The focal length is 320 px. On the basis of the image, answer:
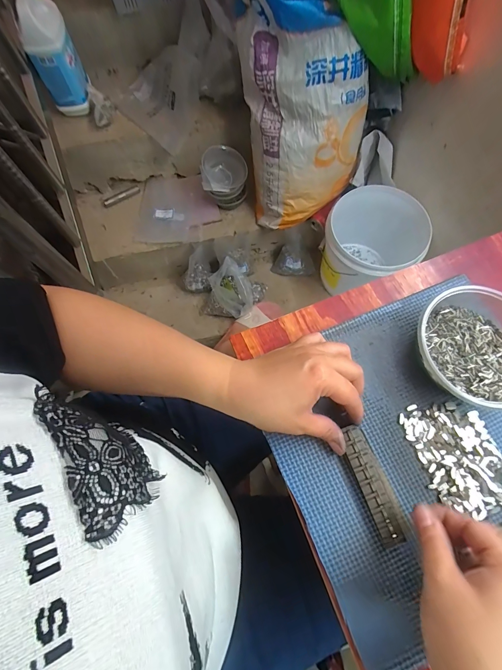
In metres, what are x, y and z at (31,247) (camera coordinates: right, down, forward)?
(-0.447, -0.180, 0.642)

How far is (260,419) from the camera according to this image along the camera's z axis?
0.268 meters

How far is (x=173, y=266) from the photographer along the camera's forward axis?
3.496 ft

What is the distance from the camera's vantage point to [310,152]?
0.764 metres

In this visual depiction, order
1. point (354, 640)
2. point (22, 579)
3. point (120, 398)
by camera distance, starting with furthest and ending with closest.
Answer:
point (120, 398) → point (354, 640) → point (22, 579)

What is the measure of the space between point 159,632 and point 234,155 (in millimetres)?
960

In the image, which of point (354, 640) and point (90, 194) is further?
point (90, 194)

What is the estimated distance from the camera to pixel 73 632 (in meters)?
0.153

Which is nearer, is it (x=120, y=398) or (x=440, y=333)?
(x=440, y=333)

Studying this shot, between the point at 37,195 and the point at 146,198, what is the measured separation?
1.241ft

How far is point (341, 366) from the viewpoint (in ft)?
0.916

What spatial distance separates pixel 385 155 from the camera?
2.942ft

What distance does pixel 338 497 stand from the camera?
0.291m

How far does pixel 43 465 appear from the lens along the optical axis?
0.171m

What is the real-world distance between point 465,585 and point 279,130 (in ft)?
2.810

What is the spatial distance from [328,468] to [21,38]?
1183mm

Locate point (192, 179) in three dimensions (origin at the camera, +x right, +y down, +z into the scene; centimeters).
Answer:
(-19.7, -53.1, 105.4)

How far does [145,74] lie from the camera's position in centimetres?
100.8

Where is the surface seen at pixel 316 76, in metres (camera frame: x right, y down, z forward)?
(0.140, -0.557, 0.653)

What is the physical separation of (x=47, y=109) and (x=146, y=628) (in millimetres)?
1269

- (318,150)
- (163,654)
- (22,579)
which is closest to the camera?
(22,579)

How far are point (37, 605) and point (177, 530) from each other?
5.19 inches
